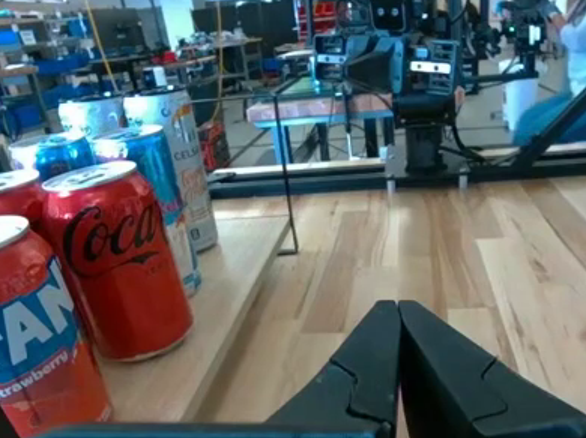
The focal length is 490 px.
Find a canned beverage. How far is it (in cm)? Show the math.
Position in the image: (56, 153)
Edge pixels: (12, 166), (88, 142)
Size in the image = sqrt((88 - 12)^2 + (166 - 142)^2) = 80 px
True size: about 5.5 cm
Distance = focal length * true size / size in the image = 490 * 5.5 / 80 = 33.7 cm
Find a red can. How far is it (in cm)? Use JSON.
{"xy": [102, 210], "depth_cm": 27.9}
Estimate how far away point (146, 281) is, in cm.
30.5
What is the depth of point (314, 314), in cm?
44.6
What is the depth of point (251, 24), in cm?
390.3
